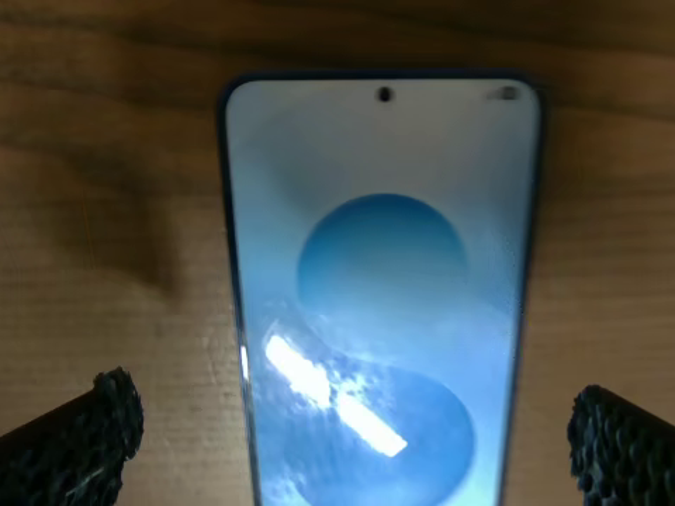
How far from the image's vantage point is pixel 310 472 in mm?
135

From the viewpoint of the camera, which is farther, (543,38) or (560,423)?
(560,423)

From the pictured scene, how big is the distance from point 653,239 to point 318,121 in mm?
96

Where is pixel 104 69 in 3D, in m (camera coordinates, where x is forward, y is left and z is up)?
(0.105, 0.053, 0.042)

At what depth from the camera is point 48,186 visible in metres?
0.11

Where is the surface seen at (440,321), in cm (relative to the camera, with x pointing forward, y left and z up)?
(12.1, -2.8, -1.8)

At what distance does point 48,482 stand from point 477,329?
0.325 ft

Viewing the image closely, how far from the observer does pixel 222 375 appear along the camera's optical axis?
0.423 ft

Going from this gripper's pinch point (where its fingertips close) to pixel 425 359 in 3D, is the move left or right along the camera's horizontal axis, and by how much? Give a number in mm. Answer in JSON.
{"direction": "right", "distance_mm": 21}

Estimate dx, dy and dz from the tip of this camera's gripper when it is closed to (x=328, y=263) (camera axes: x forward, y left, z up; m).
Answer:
(0.020, 0.005, 0.031)

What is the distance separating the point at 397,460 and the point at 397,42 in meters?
0.11

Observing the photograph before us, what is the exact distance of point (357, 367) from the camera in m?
0.12

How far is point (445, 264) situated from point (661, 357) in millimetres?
77

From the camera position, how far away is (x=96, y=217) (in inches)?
4.52

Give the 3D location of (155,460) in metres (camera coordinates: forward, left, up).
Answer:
(0.136, 0.054, -0.061)

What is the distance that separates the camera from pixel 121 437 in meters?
0.10

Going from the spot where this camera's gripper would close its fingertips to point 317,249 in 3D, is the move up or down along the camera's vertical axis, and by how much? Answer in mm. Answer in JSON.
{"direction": "up", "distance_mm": 35}

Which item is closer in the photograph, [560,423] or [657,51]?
[657,51]

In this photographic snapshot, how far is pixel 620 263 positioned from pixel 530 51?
0.206 ft

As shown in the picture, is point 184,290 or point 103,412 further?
point 184,290

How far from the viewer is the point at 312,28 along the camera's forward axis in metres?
0.10

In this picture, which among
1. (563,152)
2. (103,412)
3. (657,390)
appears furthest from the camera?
(657,390)

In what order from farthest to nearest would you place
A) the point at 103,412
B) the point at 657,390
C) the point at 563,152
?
1. the point at 657,390
2. the point at 563,152
3. the point at 103,412

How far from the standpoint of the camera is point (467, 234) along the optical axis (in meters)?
0.11

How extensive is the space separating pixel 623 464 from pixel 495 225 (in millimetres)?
58

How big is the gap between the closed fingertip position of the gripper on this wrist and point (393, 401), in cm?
3.6

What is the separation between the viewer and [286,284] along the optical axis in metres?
0.12
